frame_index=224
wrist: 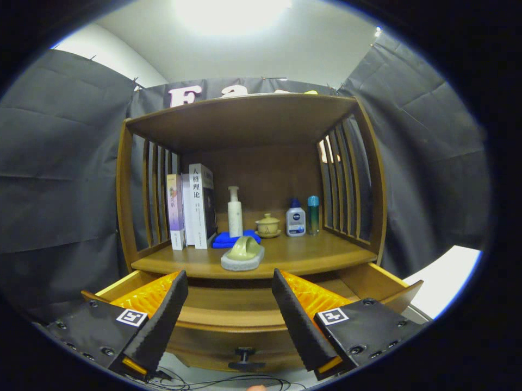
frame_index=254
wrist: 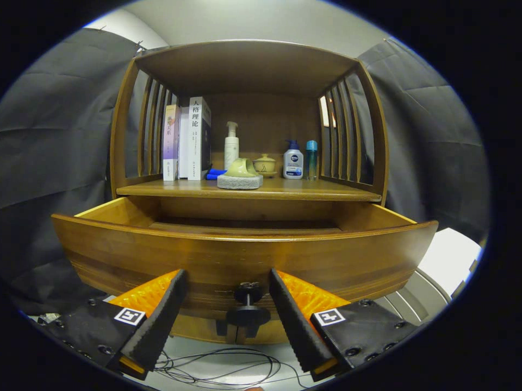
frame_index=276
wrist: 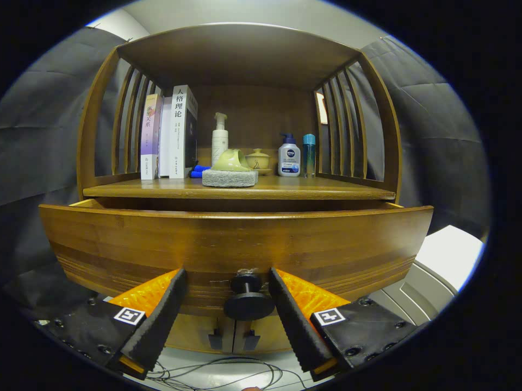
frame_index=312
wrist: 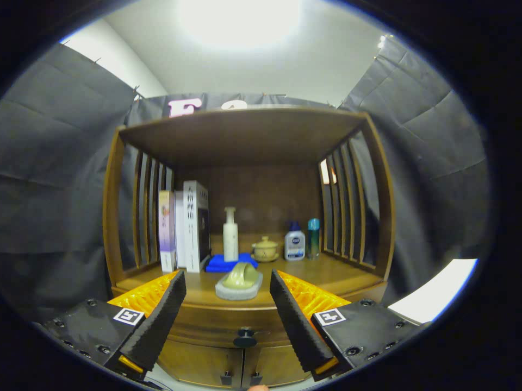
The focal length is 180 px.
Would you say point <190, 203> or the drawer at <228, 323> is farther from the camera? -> point <190, 203>
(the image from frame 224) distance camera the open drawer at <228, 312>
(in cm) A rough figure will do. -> 28
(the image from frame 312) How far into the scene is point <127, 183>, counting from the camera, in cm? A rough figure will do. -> 79
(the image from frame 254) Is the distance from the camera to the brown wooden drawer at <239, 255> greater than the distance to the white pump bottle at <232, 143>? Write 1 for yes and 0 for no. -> 0
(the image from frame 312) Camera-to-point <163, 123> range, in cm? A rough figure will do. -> 28
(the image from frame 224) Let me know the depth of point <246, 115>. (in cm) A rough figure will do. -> 38
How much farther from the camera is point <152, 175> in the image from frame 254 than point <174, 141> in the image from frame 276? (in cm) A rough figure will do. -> 7
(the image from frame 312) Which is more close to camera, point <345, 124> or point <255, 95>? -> point <345, 124>
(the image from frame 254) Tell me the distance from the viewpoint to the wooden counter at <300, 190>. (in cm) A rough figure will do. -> 32
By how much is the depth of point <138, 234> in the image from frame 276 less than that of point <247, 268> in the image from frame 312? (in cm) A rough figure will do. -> 19
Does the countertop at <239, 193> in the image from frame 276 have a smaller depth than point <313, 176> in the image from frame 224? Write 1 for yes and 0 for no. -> 1
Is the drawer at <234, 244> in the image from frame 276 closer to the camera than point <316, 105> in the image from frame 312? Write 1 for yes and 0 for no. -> 1
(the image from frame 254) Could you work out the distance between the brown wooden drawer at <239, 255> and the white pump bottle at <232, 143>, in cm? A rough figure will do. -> 43
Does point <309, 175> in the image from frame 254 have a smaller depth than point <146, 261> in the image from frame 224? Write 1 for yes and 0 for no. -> 0
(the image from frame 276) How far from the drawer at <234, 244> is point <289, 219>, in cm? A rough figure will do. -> 5
